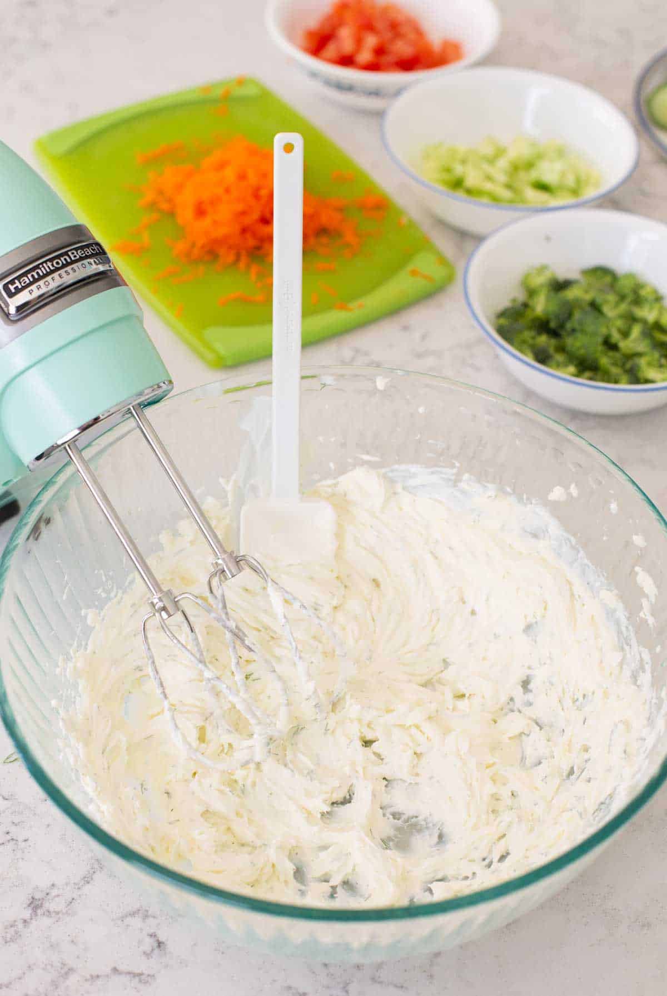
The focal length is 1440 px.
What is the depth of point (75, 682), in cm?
64.5
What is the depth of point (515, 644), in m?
0.682
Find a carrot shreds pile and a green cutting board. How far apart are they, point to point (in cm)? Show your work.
Carrot shreds pile: pixel (240, 214), depth: about 83.8 cm
Green cutting board: pixel (194, 304), depth: about 82.5 cm
Gap in the image plane: about 6.0 cm
Depth gap = 83.8 - 82.5 = 1.3 cm
Total distance = sqrt(gap in the image plane^2 + depth gap^2) = sqrt(6.0^2 + 1.3^2) = 6.1 cm
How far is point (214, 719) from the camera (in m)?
0.647
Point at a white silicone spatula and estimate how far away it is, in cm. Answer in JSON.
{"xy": [285, 503], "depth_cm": 69.5}
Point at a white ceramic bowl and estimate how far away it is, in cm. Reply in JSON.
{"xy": [506, 121], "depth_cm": 94.0}
